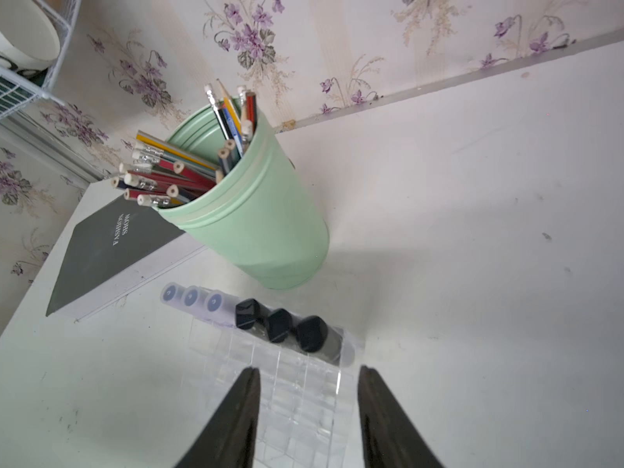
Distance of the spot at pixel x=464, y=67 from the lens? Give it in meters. Around 0.364 m.
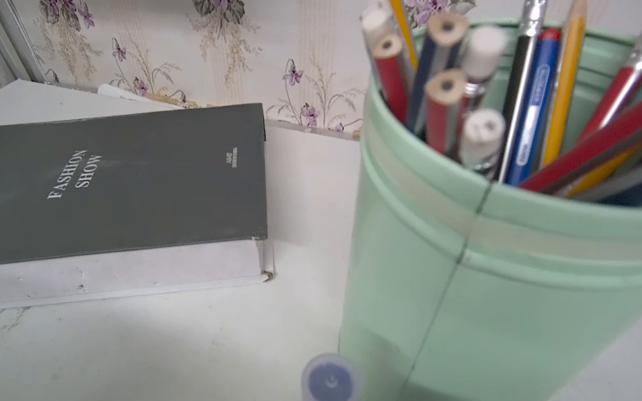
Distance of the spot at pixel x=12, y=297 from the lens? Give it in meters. Around 0.216 m.
